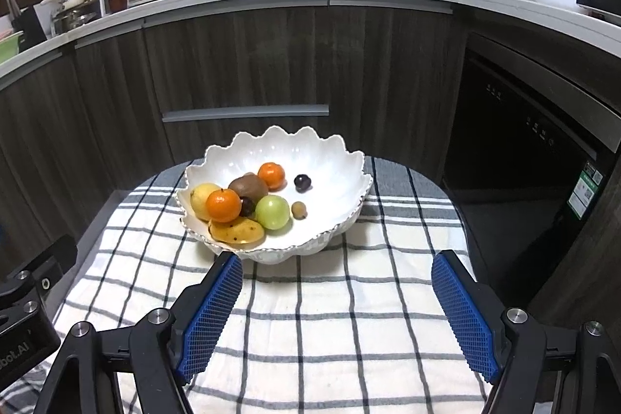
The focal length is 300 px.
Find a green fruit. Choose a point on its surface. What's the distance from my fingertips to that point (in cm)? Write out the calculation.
Where the fingertips would meet: pixel (339, 255), depth ≈ 12.9 cm
Green fruit: pixel (273, 210), depth ≈ 39.9 cm
Ahead = object depth − fingertip depth = 39.9 − 12.9 = 27.0 cm
Right of the fingertips ≈ -8.6 cm
Down from the fingertips ≈ 1.5 cm
Straight-line distance = √(ahead² + right² + down²) = √(27.0² + (-8.6)² + 1.5²) = 28.4 cm
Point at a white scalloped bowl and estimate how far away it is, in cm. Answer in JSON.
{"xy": [338, 190], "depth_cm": 47.6}
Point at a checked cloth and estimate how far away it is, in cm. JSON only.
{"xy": [338, 364], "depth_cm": 26.8}
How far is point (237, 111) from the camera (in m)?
0.93
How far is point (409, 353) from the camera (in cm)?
27.5
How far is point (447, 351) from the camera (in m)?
0.27
